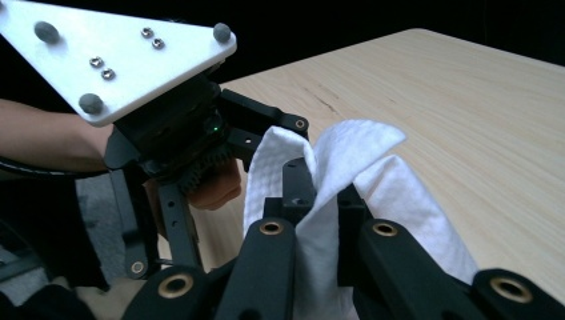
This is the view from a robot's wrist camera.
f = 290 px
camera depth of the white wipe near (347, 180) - 77 millimetres
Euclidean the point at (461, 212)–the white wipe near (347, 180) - 225 millimetres
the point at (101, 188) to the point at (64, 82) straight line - 1543 millimetres
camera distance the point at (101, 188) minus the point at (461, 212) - 1150 millimetres
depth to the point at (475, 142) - 318 millimetres
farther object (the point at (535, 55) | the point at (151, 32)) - the point at (535, 55)
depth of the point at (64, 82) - 94 millimetres
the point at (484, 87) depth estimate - 403 millimetres
